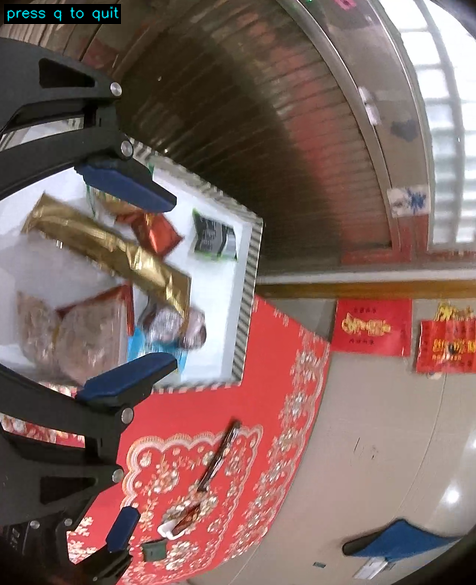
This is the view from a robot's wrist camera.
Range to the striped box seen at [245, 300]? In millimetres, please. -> 301
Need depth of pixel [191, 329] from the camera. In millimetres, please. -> 218
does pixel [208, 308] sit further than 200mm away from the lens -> yes
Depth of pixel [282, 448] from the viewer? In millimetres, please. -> 473
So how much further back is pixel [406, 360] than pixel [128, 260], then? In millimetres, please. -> 351
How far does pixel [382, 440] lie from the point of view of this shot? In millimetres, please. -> 470
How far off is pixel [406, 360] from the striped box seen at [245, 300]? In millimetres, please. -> 569
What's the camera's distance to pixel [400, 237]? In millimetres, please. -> 412
